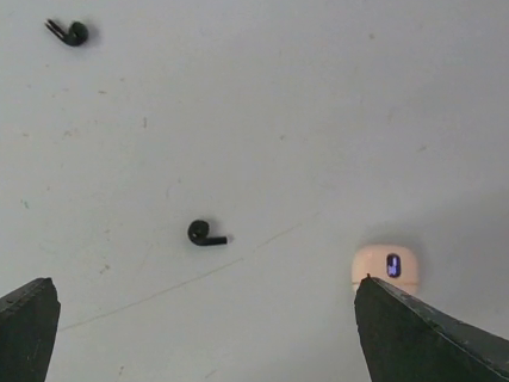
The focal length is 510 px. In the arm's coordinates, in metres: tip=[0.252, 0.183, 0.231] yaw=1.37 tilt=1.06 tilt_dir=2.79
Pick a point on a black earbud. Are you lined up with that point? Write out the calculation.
Black earbud: at (75, 36)
Where the gripper would land if lowered vertically: (125, 300)
Gap right in the image ≈ -0.042 m
Gap up in the image ≈ 0.185 m
Image right, in the arm's axes = (cos(yaw), sin(yaw)) = (cos(1.37), sin(1.37)) = (0.199, 0.980)
Image up, in the arm's axes = (-sin(yaw), cos(yaw)) = (-0.980, 0.199)
Move = gap right × image right + gap up × image up = -0.042 × (0.199, 0.980) + 0.185 × (-0.980, 0.199) = (-0.190, -0.004) m
Target = tip + move = (0.252, 0.183) + (-0.190, -0.004) = (0.062, 0.179) m
Distance to move = √((-0.190)² + (-0.004)²) = 0.190 m
Lined up (within 0.02 m)? 0.190 ≥ 0.02, so no
